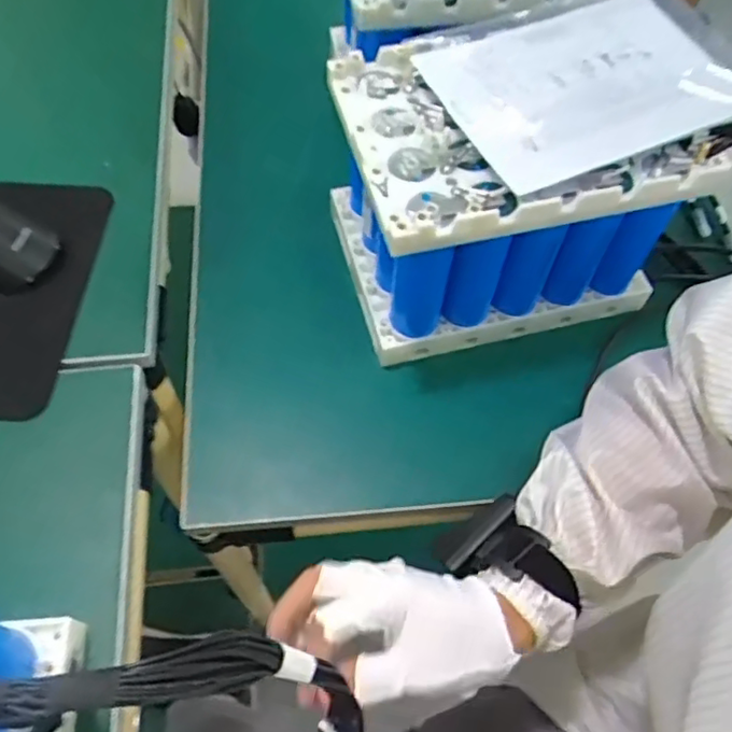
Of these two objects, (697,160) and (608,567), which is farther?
(697,160)

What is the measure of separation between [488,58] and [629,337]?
244mm

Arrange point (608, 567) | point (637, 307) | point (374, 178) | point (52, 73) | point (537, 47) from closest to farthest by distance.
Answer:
point (608, 567), point (374, 178), point (537, 47), point (637, 307), point (52, 73)

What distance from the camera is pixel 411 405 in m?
0.53

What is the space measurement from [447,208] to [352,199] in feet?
0.56

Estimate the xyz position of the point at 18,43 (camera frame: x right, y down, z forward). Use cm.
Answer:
(-46.3, -43.0, 88.7)

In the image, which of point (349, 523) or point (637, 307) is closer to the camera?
point (349, 523)

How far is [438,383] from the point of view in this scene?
21.51 inches

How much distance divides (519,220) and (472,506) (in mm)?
209

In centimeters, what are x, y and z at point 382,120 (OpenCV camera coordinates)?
(1.2, -17.3, 46.5)

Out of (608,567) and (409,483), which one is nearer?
(608,567)

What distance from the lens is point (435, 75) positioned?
468mm

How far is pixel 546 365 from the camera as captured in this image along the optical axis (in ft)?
1.80

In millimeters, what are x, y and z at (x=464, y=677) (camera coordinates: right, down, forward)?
(55, 172, 374)

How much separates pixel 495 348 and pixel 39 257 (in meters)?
0.36

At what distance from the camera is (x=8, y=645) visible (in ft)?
1.05

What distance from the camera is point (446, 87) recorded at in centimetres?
45.6

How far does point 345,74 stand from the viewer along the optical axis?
1.595 feet

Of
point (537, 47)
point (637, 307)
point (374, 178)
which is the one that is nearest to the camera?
point (374, 178)

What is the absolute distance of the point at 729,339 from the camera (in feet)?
1.29

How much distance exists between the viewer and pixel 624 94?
0.46 metres

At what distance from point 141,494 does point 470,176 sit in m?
0.30

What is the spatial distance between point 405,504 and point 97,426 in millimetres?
224
